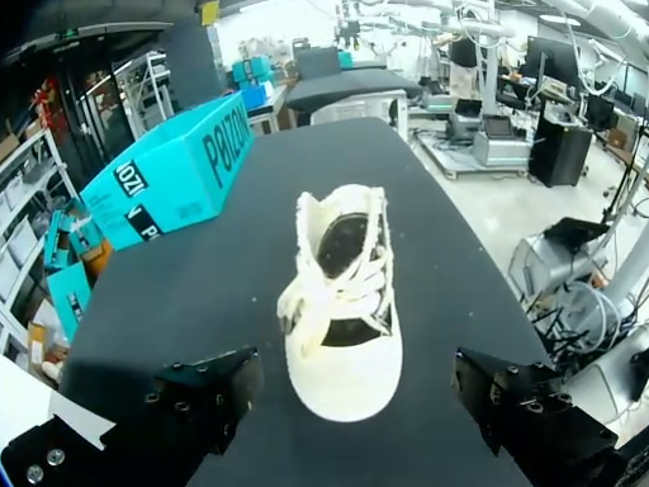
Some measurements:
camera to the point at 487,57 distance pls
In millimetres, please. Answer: approximately 1431 millimetres
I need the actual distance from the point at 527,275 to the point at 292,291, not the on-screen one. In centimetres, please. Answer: approximately 101.0 centimetres
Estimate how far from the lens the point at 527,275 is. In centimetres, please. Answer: approximately 81.2 centimetres
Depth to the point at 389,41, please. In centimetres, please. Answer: approximately 378.3 centimetres
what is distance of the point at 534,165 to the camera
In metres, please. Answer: approximately 1.634 metres
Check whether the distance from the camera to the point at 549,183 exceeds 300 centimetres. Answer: no
